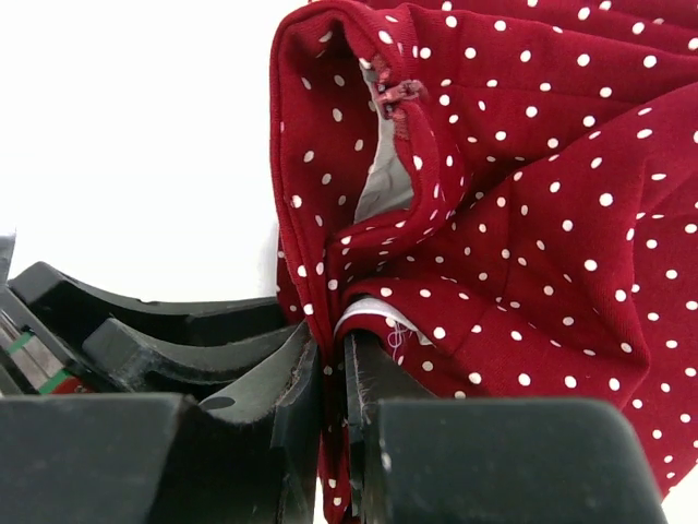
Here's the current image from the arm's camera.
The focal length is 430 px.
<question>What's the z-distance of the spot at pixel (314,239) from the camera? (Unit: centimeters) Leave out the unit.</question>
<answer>12.5</answer>
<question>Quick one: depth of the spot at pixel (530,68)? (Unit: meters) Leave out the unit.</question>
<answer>0.143</answer>
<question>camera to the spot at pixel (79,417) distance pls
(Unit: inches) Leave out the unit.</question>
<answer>1.3</answer>
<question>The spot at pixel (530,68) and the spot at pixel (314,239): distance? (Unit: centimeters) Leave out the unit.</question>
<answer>9.4</answer>
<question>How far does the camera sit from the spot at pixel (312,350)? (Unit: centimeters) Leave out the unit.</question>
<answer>11.1</answer>
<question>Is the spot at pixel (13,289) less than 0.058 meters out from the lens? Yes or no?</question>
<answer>No.</answer>
